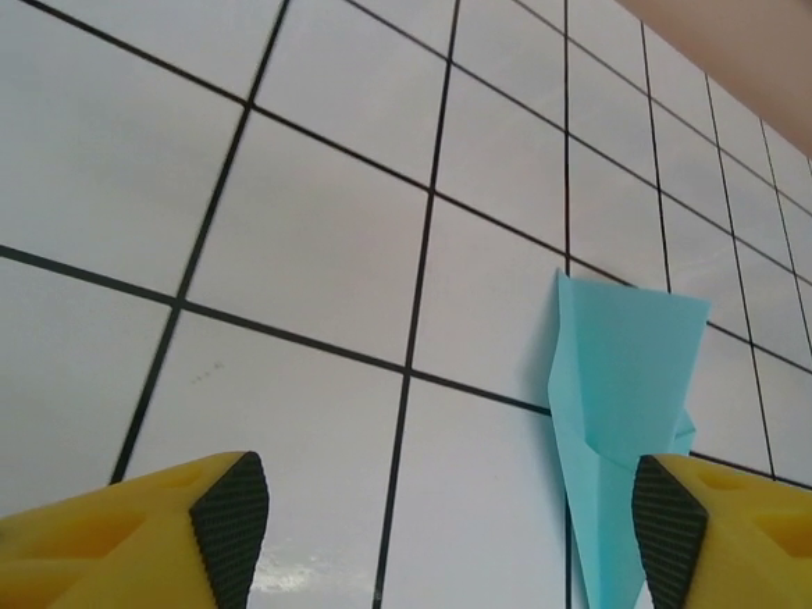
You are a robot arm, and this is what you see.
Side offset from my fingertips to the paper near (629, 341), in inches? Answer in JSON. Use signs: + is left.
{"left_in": -3.8}

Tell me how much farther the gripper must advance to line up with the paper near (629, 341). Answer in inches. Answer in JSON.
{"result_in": 7.1}

